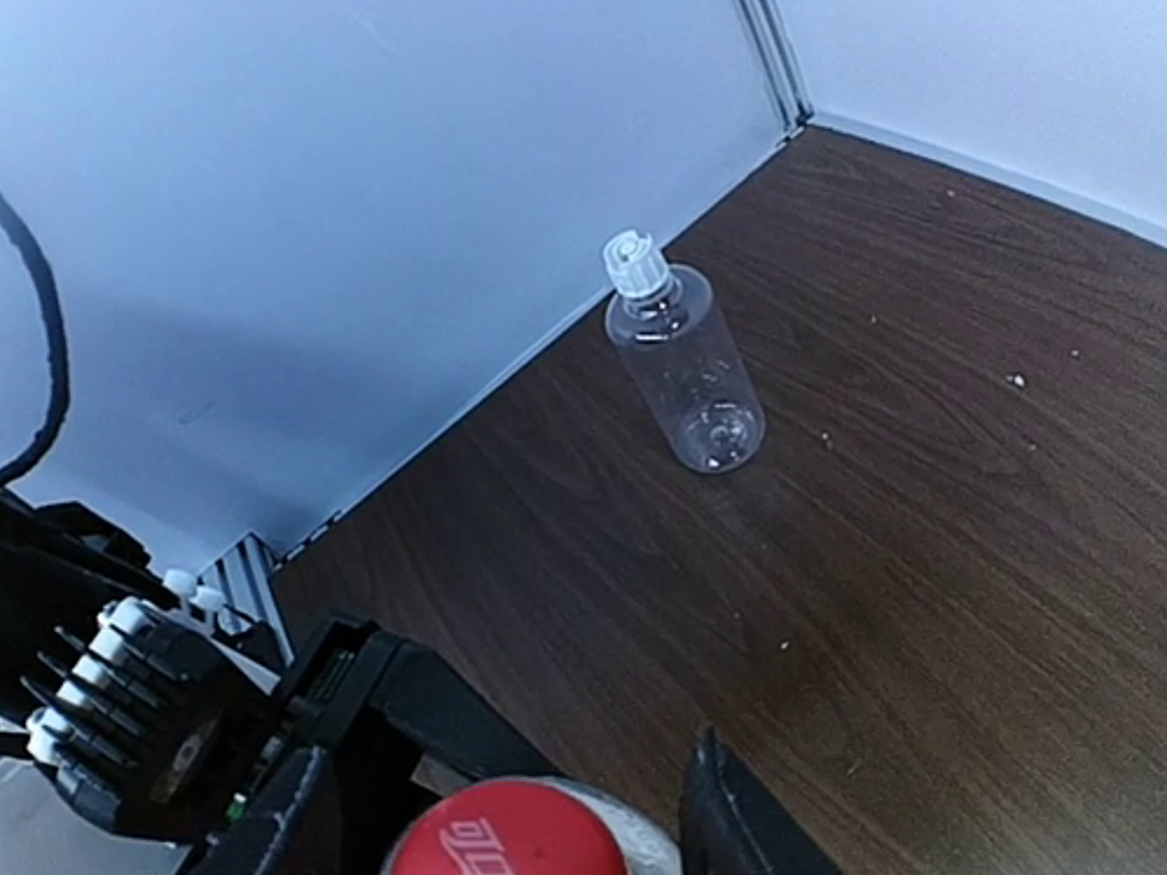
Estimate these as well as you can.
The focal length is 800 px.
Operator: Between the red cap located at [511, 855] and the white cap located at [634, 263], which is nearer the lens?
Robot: The red cap.
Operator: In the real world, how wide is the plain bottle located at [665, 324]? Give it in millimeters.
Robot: About 67 mm.
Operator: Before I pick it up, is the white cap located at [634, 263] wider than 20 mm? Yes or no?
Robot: Yes.
